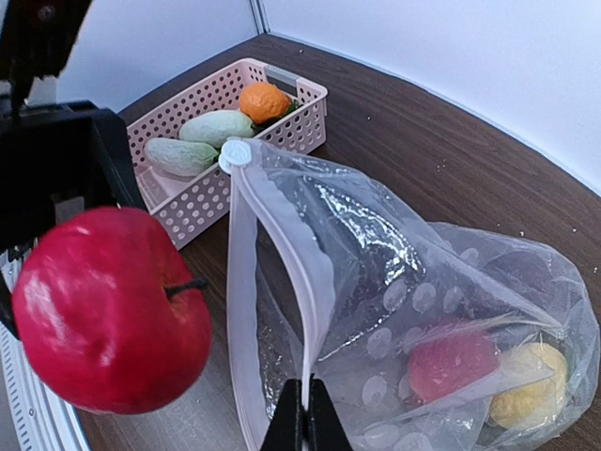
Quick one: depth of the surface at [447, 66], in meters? 0.461
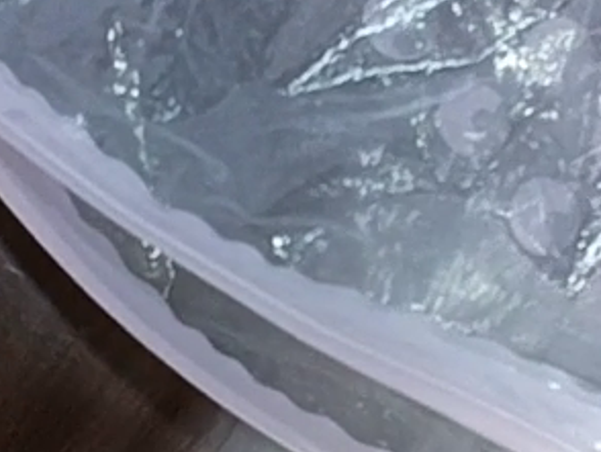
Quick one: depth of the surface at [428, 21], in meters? 0.199
